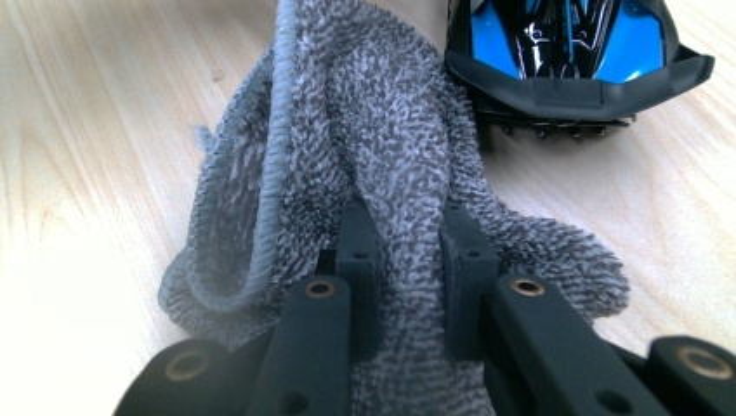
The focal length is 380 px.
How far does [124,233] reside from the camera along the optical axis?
136 mm

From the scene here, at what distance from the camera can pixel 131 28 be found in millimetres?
171

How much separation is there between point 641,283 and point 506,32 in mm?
86

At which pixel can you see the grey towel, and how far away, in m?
(382, 130), 0.091 m

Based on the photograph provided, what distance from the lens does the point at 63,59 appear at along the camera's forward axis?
6.66 inches

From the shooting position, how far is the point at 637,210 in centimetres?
11.9

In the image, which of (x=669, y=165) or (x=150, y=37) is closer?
(x=669, y=165)

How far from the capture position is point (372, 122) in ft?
0.30

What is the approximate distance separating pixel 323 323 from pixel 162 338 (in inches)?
3.52

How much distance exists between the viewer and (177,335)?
0.12 m

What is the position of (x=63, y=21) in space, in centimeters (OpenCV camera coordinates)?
(-14.4, -8.8, 17.8)

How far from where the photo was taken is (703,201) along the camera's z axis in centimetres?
11.8

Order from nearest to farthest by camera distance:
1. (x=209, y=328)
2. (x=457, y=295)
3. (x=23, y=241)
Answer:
(x=457, y=295), (x=209, y=328), (x=23, y=241)

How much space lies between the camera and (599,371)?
48 mm

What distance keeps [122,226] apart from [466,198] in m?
0.12

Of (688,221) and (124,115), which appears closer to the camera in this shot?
(688,221)

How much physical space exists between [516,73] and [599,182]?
48 mm

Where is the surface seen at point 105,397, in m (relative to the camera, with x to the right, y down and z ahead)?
(-0.082, 0.060, 0.117)
